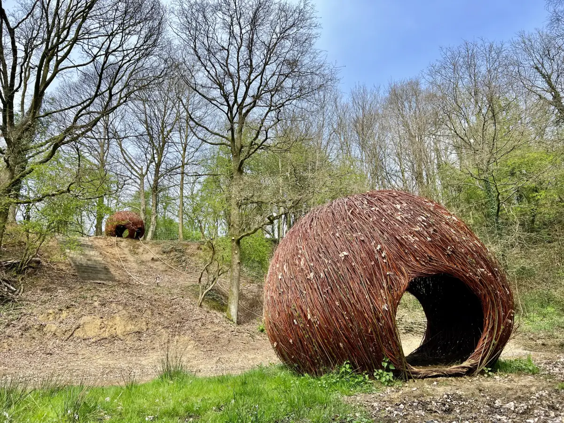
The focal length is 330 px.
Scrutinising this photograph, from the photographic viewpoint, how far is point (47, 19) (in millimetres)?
11594

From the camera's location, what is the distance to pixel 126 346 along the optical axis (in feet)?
31.2

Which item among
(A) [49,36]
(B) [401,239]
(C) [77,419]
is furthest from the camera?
(A) [49,36]

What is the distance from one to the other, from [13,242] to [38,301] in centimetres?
385

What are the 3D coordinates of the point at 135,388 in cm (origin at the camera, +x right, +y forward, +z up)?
(-191, 434, -232)

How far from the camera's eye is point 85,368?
24.1 ft

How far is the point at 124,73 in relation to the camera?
44.0 feet

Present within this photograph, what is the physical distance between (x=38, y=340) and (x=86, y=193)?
15.7 feet

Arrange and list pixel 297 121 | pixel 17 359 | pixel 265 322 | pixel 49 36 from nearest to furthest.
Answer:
1. pixel 265 322
2. pixel 17 359
3. pixel 49 36
4. pixel 297 121

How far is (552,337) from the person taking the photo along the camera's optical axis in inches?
334

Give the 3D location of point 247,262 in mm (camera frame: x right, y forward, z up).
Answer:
(-2002, 19500, -3024)

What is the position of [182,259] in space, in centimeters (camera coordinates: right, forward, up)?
(-605, 2011, -289)

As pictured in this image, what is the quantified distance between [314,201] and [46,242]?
10.8 meters

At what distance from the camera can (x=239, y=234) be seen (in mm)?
13570

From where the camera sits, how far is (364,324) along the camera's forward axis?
3.94 metres

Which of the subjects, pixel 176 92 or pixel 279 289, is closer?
pixel 279 289

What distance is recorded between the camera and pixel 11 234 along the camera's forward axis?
11445 mm

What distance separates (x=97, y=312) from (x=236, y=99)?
370 inches

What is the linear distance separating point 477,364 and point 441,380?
637 millimetres

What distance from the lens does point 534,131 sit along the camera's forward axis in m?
13.7

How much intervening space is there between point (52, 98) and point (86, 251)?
7.35 metres

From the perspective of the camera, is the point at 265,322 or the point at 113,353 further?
the point at 113,353

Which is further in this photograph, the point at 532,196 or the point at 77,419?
the point at 532,196
